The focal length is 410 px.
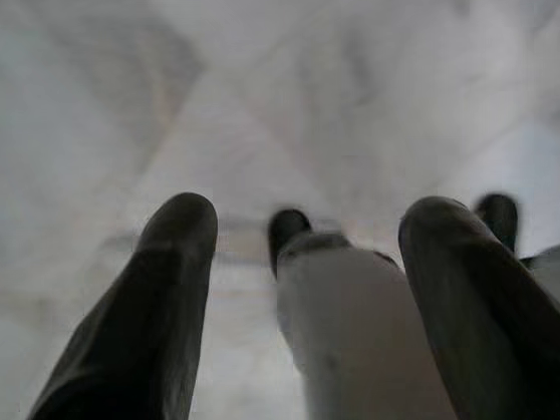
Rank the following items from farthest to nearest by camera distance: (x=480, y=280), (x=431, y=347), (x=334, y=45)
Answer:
1. (x=334, y=45)
2. (x=431, y=347)
3. (x=480, y=280)

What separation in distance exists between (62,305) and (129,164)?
0.260m

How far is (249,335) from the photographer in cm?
65.3

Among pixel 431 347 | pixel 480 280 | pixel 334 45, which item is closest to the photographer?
pixel 480 280

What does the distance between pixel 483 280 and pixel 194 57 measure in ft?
1.998

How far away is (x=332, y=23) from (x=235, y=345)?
1.700 ft

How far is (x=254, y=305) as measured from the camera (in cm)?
64.7

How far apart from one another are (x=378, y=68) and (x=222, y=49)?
9.24 inches

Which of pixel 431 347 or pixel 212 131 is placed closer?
pixel 431 347

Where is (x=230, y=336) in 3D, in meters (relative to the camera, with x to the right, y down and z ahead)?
(-0.079, 0.202, 0.654)

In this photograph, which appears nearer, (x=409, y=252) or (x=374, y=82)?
(x=409, y=252)

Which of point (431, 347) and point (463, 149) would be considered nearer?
point (431, 347)

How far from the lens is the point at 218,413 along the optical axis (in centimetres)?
67.2

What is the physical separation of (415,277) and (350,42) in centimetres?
57.4

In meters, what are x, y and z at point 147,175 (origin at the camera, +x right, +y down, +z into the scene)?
(-0.206, -0.053, 0.629)

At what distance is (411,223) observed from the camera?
99mm

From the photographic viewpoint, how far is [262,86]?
0.607m

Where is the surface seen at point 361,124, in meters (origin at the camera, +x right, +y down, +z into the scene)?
(0.123, -0.128, 0.611)

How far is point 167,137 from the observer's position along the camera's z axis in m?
0.620

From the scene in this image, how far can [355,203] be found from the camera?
0.624m

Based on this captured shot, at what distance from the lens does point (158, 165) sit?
0.626 metres

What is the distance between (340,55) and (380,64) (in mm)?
61

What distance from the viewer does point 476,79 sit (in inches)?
23.62
